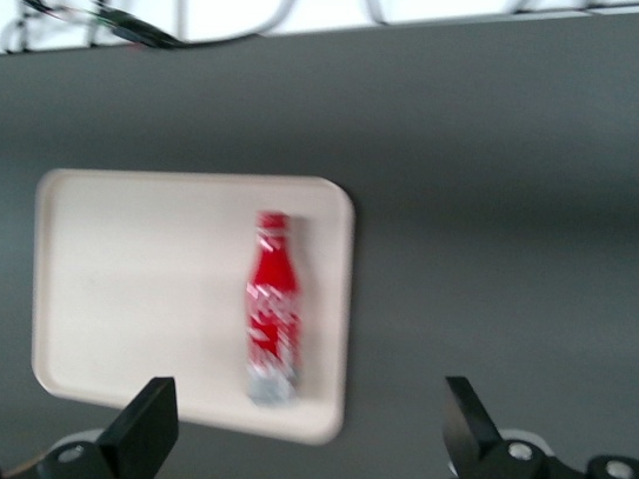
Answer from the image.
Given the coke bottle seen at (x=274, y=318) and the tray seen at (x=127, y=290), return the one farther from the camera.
The tray, by depth.
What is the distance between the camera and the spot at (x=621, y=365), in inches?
Around 15.9in.
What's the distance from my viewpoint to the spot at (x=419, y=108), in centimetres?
44.3cm from the camera.
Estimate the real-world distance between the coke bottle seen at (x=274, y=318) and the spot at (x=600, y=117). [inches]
Looks like 14.1in.
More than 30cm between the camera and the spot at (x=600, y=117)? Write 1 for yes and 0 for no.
1
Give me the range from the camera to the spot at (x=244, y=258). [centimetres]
Depth: 49.1cm.
